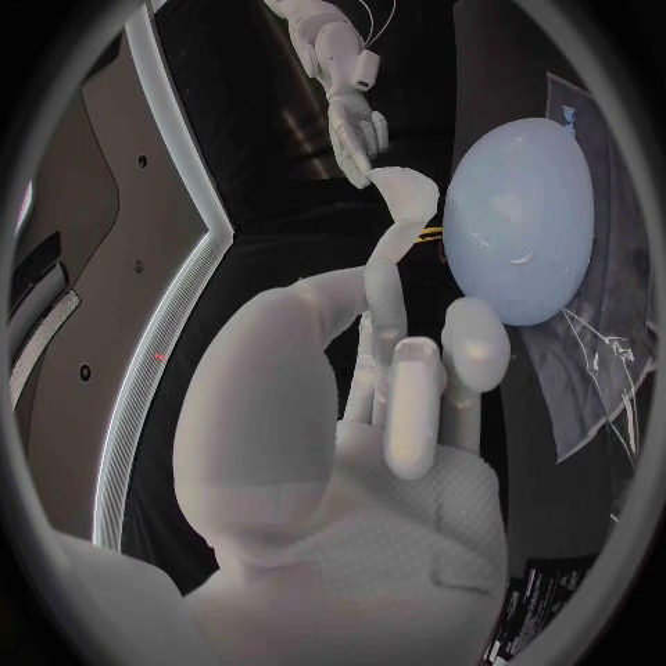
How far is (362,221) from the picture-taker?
1040 mm

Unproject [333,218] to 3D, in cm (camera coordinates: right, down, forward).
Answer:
(-1.0, -59.2, 111.7)

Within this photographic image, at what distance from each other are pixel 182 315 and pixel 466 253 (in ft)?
4.991

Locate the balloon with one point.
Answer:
(514, 208)

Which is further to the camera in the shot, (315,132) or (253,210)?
(253,210)

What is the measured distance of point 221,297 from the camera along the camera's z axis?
1108 mm

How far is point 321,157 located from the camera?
2.997 ft

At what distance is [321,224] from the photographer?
3.762 ft

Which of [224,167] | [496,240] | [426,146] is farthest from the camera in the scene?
[224,167]

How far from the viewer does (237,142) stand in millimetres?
911

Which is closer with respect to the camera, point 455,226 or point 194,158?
point 455,226

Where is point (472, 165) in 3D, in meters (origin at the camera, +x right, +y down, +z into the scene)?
(0.133, -0.131, 0.125)

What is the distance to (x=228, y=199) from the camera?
124.7 centimetres

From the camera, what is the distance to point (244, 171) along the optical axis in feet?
3.467

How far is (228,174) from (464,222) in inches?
62.89

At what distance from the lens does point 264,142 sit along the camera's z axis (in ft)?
2.947

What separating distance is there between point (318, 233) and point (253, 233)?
0.625 metres

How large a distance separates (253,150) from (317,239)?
67.3 cm
